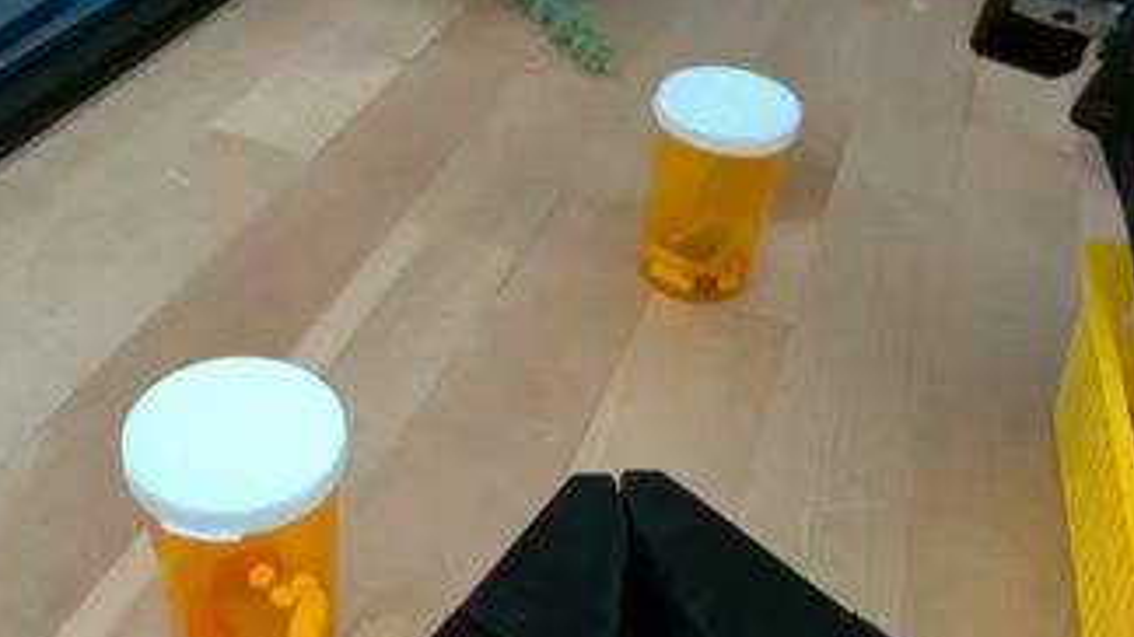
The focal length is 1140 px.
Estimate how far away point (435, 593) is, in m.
0.288
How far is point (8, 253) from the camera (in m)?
0.382
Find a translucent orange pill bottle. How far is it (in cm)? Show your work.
Location: (232, 439)
Endpoints: (152, 523), (334, 523)
Span in pixels = 334 - 152 = 182 px
Physical span ≈ 3.8 cm
Depth = focal length * physical span / span in pixels = 1140 * 3.8 / 182 = 23.8 cm
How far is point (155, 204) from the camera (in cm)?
41.1
